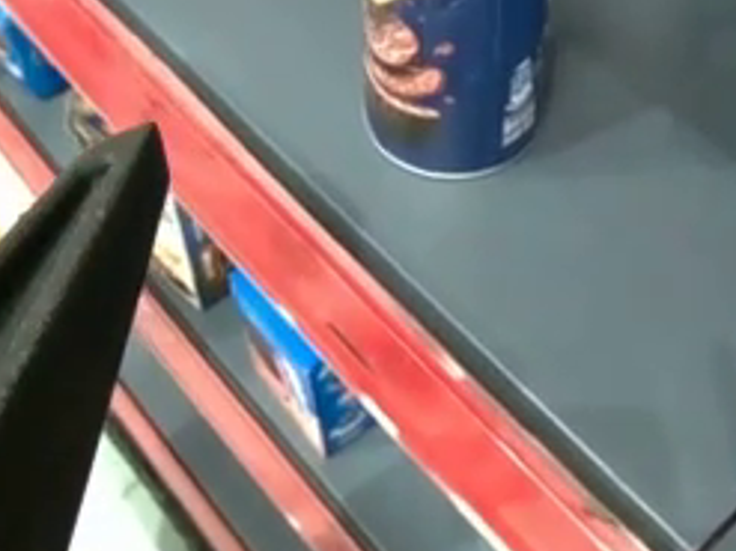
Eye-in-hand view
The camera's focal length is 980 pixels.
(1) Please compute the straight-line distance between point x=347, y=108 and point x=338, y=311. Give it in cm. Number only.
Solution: 8.2
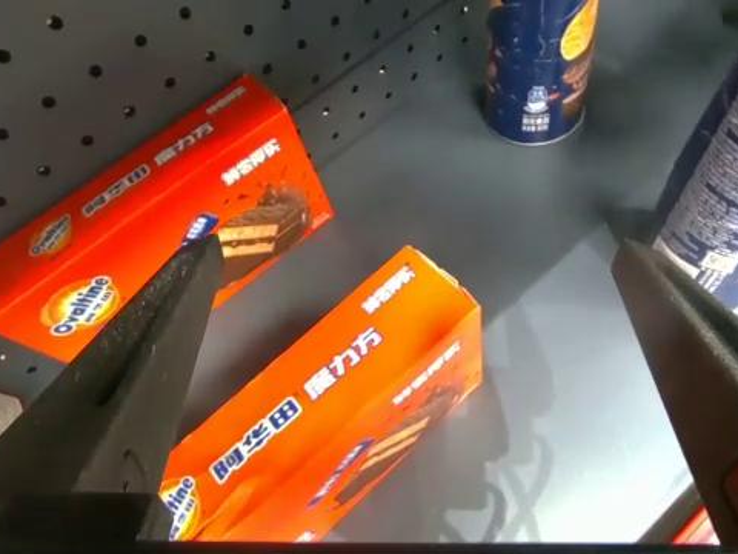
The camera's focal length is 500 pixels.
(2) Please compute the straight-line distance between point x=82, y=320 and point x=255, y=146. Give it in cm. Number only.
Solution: 12.6
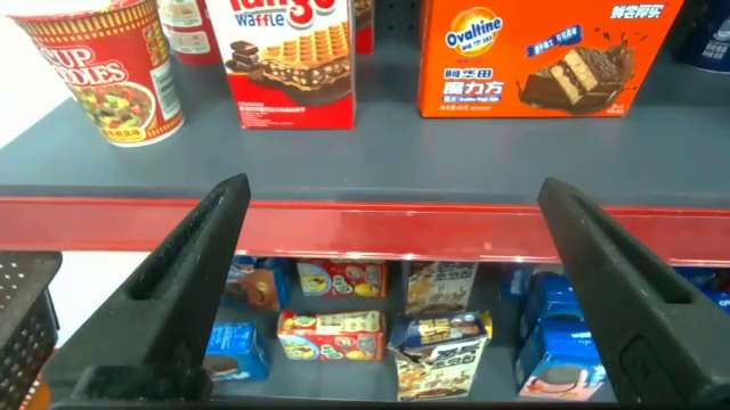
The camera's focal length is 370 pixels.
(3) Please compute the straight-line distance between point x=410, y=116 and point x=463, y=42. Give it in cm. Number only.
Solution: 7.4
